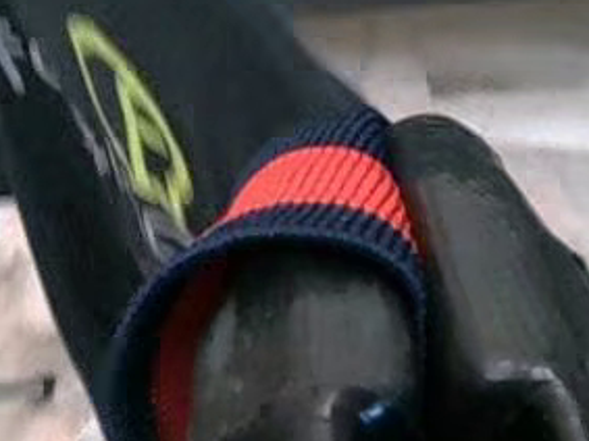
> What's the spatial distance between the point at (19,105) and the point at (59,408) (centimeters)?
65.5 cm
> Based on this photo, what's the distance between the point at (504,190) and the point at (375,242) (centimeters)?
1.7 cm
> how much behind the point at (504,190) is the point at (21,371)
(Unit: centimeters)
93.5 cm
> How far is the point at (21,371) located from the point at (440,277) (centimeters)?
102.0 cm
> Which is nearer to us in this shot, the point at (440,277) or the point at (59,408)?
The point at (440,277)
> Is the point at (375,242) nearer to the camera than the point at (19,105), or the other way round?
The point at (375,242)
